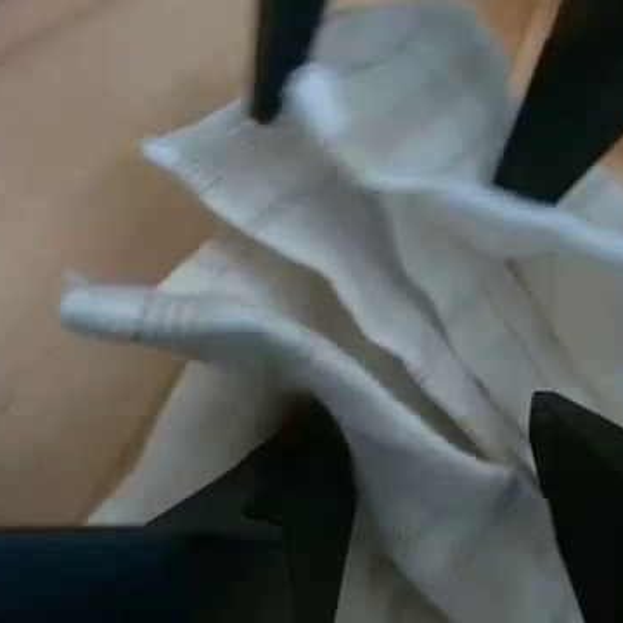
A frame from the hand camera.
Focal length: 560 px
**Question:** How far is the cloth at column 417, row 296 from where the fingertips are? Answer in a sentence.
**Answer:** The fingertips are 3.4 cm from the cloth at column 417, row 296.

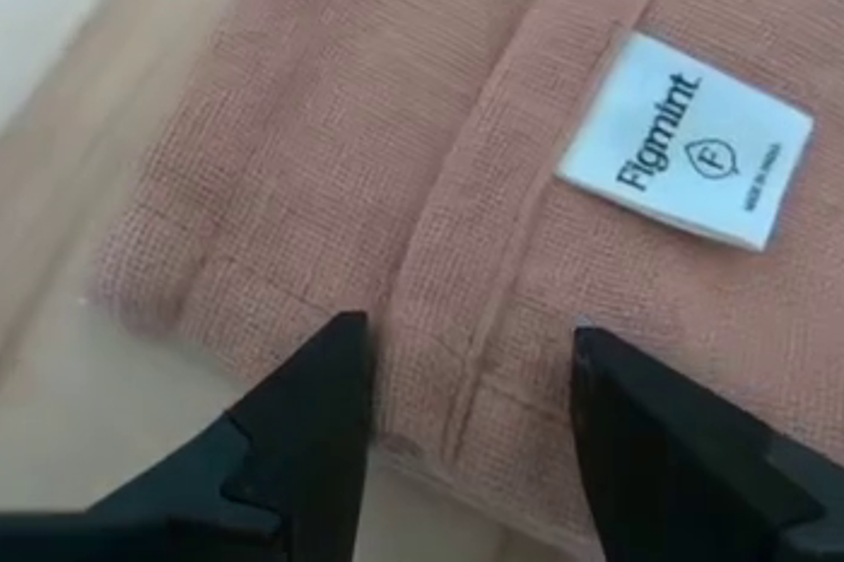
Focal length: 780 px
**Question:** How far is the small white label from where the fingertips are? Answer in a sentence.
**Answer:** The fingertips are 4.3 cm from the small white label.

